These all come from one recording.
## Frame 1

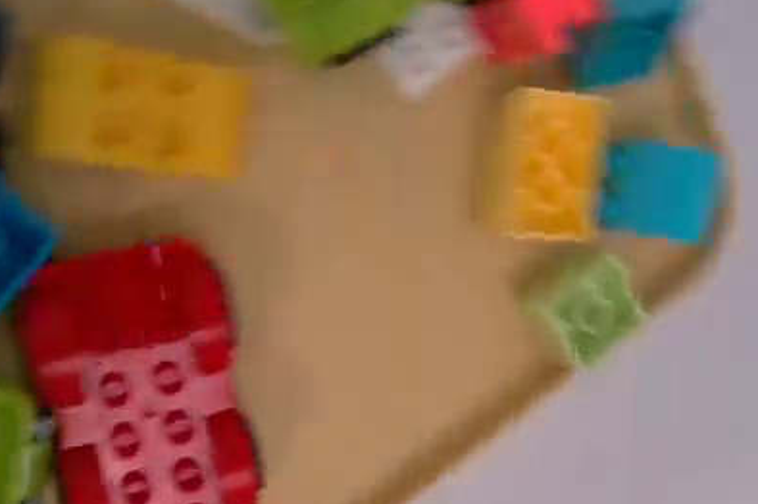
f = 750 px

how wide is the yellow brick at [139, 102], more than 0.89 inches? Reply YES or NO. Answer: YES.
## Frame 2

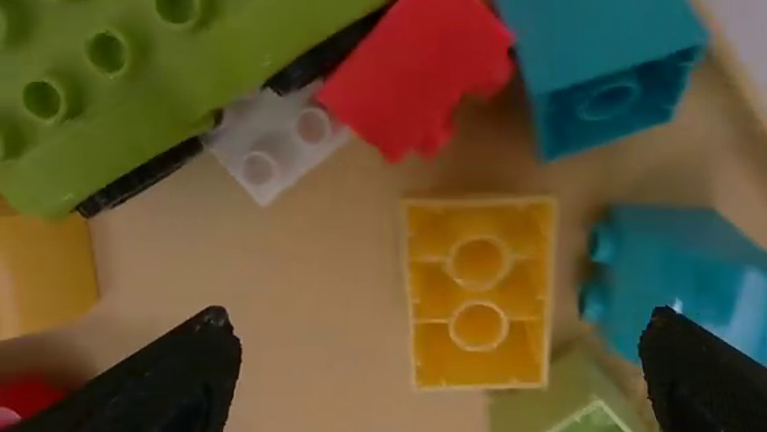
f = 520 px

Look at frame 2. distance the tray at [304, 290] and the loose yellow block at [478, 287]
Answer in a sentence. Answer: The distance is about 2 inches.
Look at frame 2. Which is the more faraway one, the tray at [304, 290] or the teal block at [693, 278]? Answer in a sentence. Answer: It's the tray.
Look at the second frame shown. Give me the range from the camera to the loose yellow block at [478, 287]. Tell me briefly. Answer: Approximately 4 inches.
